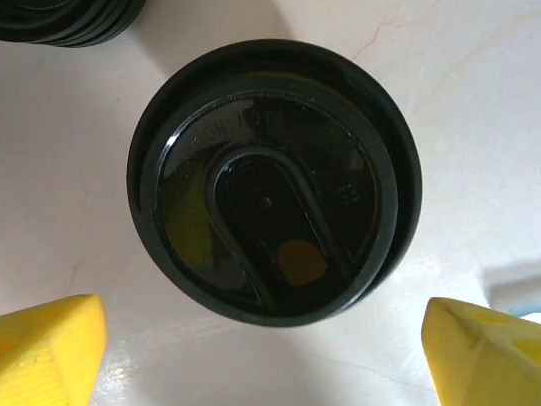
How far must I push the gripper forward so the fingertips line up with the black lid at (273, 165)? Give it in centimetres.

3.0 centimetres

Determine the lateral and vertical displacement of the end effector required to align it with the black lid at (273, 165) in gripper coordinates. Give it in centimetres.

right 0.2 centimetres, then up 2.6 centimetres

